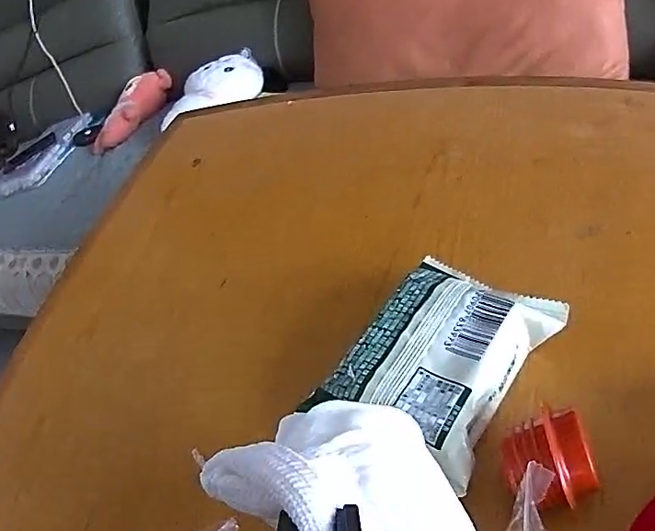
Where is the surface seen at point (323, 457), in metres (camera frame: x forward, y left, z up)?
(0.122, 0.001, -0.043)

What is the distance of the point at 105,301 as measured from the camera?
0.372 metres

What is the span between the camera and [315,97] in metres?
0.485

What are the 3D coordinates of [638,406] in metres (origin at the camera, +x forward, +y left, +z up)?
(0.216, -0.138, -0.056)

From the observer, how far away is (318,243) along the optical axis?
34.4cm

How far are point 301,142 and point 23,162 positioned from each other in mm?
1112

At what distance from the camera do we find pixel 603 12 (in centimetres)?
77.6

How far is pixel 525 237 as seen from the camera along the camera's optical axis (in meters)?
0.303

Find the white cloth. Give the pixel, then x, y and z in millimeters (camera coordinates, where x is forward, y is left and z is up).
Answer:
(375, 503), at (117, -11, -53)

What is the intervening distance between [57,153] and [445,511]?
135.9 cm

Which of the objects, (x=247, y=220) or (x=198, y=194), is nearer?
(x=247, y=220)

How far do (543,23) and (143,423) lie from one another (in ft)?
2.735

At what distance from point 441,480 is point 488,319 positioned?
4.45 inches

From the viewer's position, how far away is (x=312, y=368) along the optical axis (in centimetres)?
28.0

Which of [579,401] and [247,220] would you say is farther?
[247,220]

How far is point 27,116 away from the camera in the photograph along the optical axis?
1436mm

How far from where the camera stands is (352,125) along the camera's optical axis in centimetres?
43.3

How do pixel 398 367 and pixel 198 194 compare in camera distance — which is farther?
pixel 198 194
